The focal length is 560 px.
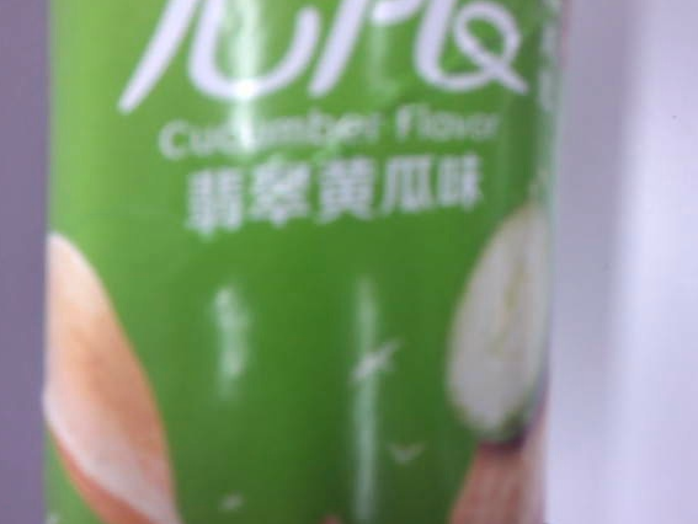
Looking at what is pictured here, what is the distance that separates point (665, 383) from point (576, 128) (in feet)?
0.381

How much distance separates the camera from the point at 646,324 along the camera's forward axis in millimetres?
231

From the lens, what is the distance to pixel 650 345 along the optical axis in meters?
0.230

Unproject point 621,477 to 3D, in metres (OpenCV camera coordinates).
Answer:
(0.114, 0.091, 0.232)

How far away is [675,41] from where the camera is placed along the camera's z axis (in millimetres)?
230

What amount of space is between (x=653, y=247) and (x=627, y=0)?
11.0 centimetres

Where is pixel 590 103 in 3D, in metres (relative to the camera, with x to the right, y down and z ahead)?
(0.108, -0.071, 0.247)

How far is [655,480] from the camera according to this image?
0.226 metres

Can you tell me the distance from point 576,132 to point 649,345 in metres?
0.098

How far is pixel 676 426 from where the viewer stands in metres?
0.223

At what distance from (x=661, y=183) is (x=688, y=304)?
0.169ft

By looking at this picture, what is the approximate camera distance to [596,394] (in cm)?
23.9

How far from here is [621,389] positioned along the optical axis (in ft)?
0.770

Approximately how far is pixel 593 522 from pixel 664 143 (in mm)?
164

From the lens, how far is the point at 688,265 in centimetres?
22.4

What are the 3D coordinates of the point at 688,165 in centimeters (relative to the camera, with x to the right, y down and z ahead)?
(14.1, -4.0, 22.6)

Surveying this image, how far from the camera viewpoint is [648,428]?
228 millimetres
